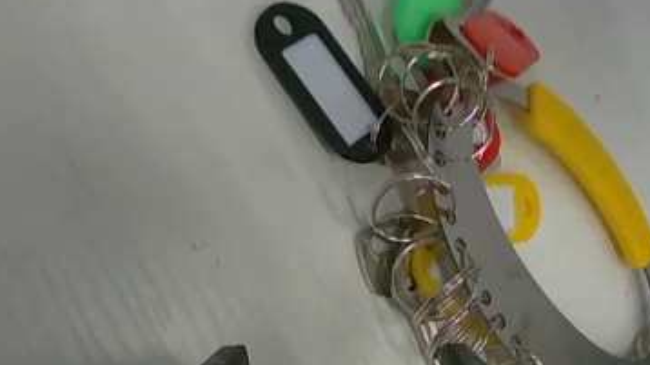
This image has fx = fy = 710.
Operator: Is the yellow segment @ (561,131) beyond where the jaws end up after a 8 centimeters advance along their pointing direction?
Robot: yep
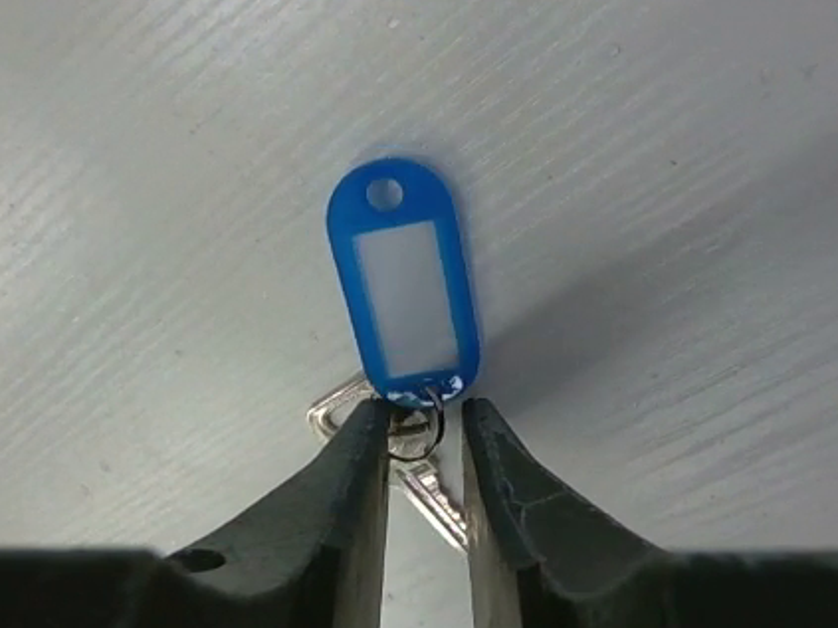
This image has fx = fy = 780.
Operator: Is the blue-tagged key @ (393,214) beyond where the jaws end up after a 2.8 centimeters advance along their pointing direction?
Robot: nope
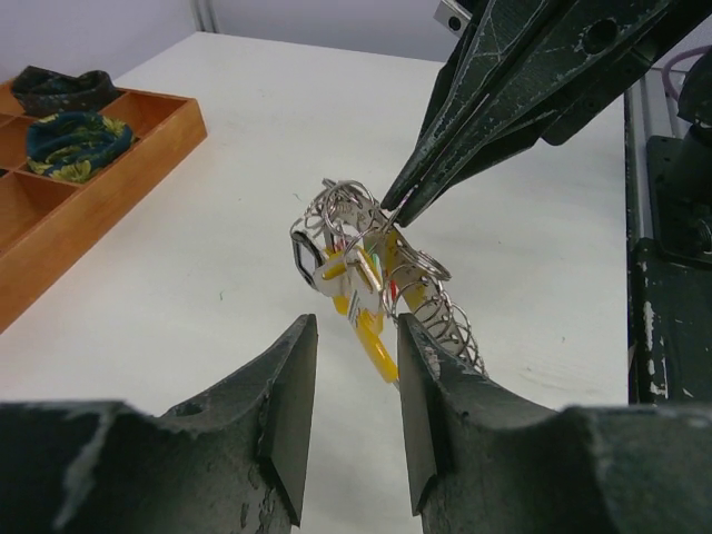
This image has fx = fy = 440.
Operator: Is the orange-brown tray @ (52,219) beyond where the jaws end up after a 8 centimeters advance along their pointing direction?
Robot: yep
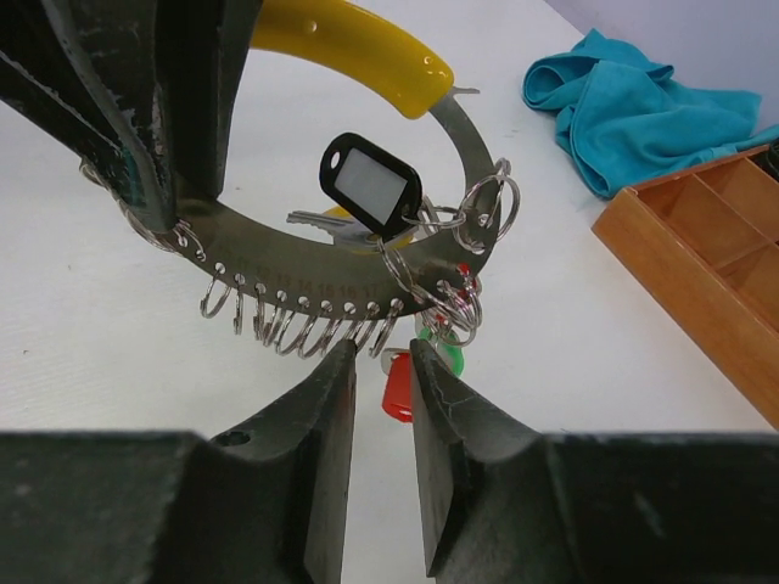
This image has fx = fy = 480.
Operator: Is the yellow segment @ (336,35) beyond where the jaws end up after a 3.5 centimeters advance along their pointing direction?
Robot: yep
